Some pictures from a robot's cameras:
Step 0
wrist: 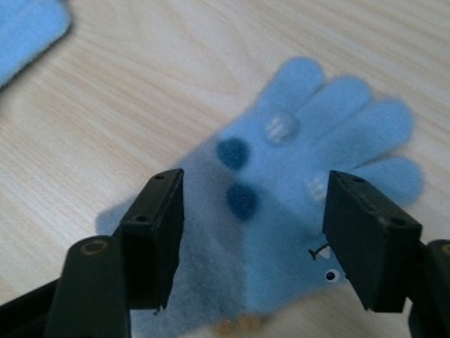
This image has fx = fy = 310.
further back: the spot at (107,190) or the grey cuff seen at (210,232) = the spot at (107,190)
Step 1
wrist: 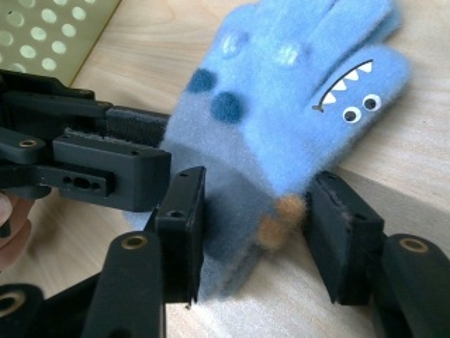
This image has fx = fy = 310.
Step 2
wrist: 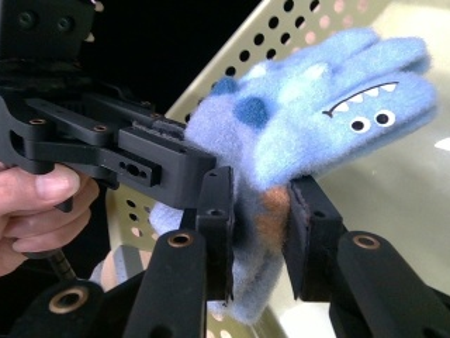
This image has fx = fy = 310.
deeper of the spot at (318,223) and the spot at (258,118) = the spot at (258,118)
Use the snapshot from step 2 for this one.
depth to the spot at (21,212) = 168 millimeters
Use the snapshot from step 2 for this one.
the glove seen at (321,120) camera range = 90 millimeters
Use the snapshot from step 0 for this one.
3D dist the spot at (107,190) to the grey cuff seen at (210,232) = 54 millimeters
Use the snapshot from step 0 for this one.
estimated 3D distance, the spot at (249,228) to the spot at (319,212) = 27 millimeters
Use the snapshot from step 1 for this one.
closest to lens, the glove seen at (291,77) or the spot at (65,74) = the glove seen at (291,77)
